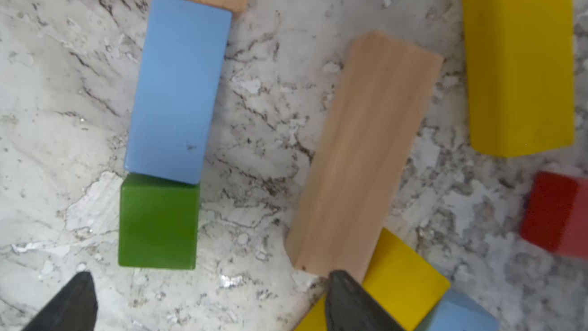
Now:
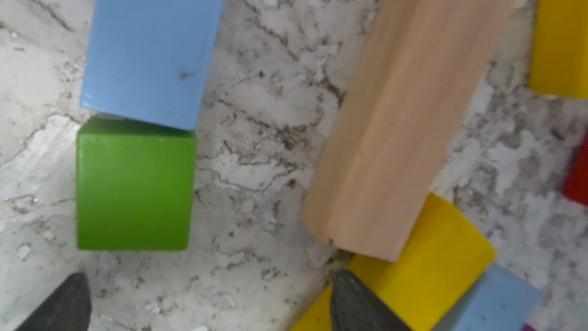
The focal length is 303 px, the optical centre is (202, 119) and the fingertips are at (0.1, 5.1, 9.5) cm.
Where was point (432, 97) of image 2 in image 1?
[374, 158]
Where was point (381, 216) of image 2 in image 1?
[343, 248]
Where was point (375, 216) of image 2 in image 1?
[339, 248]
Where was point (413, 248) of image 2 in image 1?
[373, 275]
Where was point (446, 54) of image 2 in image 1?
[382, 127]
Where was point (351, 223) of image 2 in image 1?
[318, 254]
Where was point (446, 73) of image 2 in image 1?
[383, 140]
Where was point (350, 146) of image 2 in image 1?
[314, 194]
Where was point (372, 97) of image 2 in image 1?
[327, 159]
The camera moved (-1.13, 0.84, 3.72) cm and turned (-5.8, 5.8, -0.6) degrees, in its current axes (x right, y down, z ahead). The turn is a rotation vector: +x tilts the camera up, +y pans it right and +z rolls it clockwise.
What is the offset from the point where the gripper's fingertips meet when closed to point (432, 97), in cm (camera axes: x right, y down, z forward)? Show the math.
In image 1: (374, 158)
Lens distortion: small
Corrected for the turn = (374, 158) rotated by (5.8, -5.8, 0.6) degrees = (334, 127)
Disparity in x = 334 - 432 = -98 px
Pixels from centre = 334 - 202 = 132 px
Depth = (focal length × move right - pixels from centre × move ahead) / disparity = (303 × (-1.13) - 132 × 3.72) / (-98) = (-342.39 - 491.04) / (-98) = -833.43 / (-98) = 8.5 cm
Right of the camera = (x - centre x) × depth / focal length = (432 - 202) × 8.5 / 303 = 6.5 cm
Down from the camera = (y - centre y) × depth / focal length = (97 - 119) × 8.5 / 303 = -0.6 cm
Offset = (right, down, depth) - fingertips = (6.5, -0.6, 8.5) - (0.1, 5.1, 9.5) = (6.4, -5.7, -1.0) cm
Between the fingers? no
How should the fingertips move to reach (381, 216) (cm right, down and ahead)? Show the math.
In image 1: (343, 248)
Lens distortion: small
Corrected for the turn = (343, 248) rotated by (5.8, -5.8, 0.6) degrees = (302, 210)
Disparity in x = 302 - 381 = -79 px
Pixels from centre = 302 - 202 = 100 px
Depth = (focal length × move right - pixels from centre × move ahead) / disparity = (303 × (-1.13) - 100 × 3.72) / (-79) = (-342.39 - 372) / (-79) = -714.39 / (-79) = 9.0 cm
Right of the camera ≈ 5.3 cm
Down from the camera ≈ 2.7 cm
Offset = (right, down, depth) - fingertips = (5.3, 2.7, 9.0) - (0.1, 5.1, 9.5) = (5.2, -2.4, -0.5) cm
Between the fingers? no
